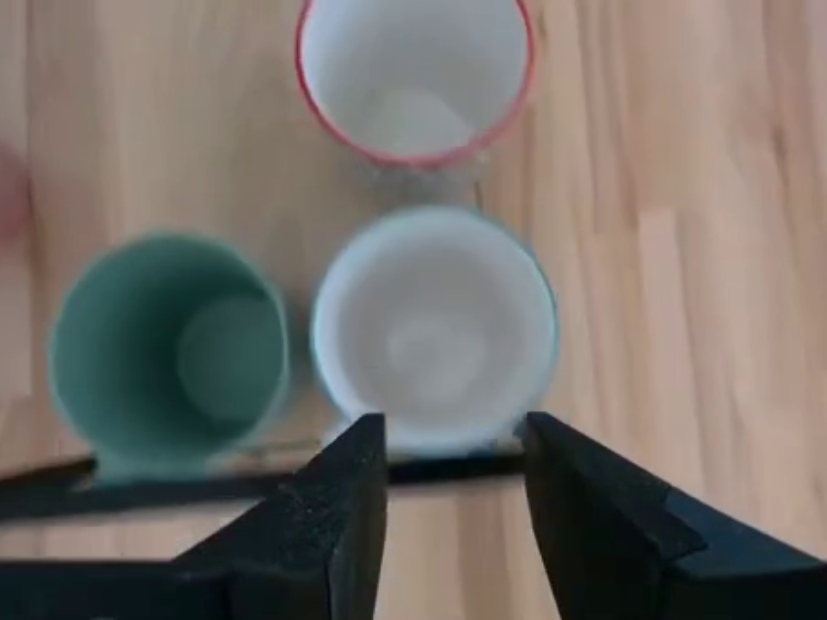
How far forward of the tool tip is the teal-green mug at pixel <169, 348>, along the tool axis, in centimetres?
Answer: Approx. 17.7 centimetres.
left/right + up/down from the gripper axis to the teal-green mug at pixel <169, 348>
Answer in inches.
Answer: Left: 5.0 inches, down: 2.2 inches.
